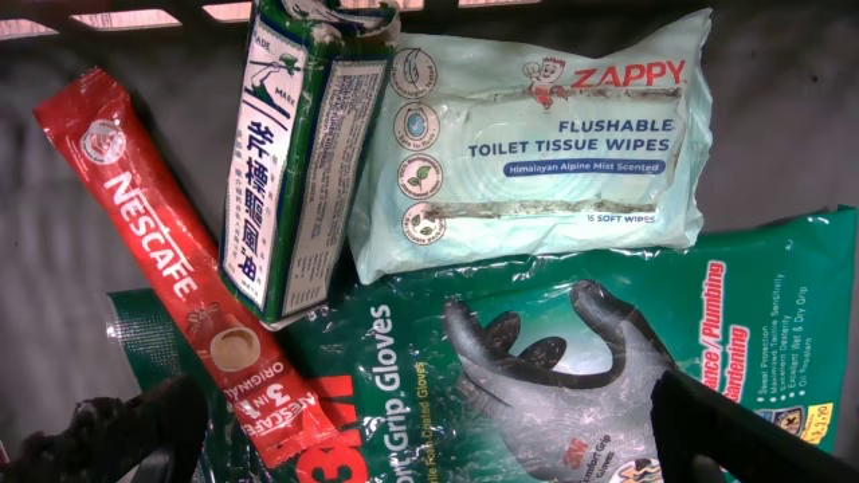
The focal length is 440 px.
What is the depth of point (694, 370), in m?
0.177
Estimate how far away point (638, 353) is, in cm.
17.6
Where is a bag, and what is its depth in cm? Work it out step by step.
Location: (541, 142)
Edge pixels: (522, 44), (540, 252)
Size in the image = √((540 - 522)² + (252 - 44)²) = 209 px
Physical size ≈ 6.9 cm
Depth = focal length · physical size / size in the image = 440 · 6.9 / 209 = 14.5 cm
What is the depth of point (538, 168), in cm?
14.3
